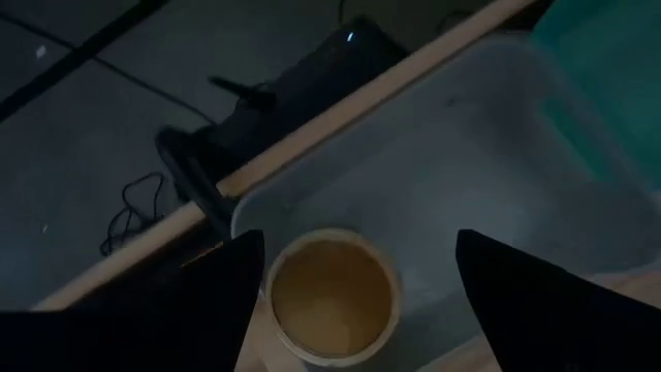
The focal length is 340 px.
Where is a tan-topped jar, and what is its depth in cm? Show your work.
Pixel: (333, 295)
Endpoints: (283, 250), (380, 347)
Size in pixels = sqrt((380 - 283)^2 + (347 - 250)^2) = 137 px
True size ≈ 5.8 cm
Distance from the camera = focal length * true size / size in pixels = 340 * 5.8 / 137 = 14.4 cm
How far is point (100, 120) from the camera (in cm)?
124.1
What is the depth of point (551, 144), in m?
0.207
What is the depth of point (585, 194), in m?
0.205
